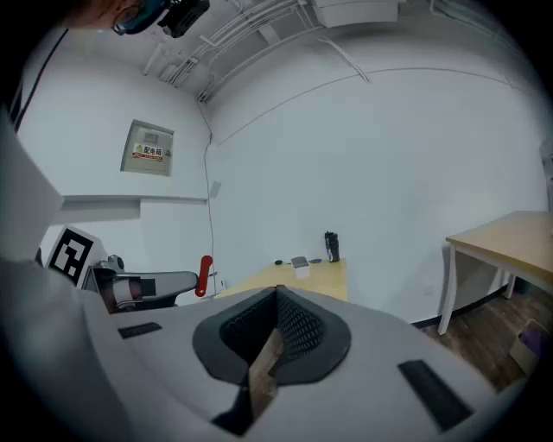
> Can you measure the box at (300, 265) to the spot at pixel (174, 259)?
About 106.9 cm
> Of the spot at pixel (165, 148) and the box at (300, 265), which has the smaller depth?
The box at (300, 265)
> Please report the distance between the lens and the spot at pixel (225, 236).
About 130.9 cm
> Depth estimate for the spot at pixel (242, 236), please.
About 120.6 cm
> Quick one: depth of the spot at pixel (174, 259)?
About 94.6 cm
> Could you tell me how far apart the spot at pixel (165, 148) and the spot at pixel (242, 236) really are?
About 117.9 cm
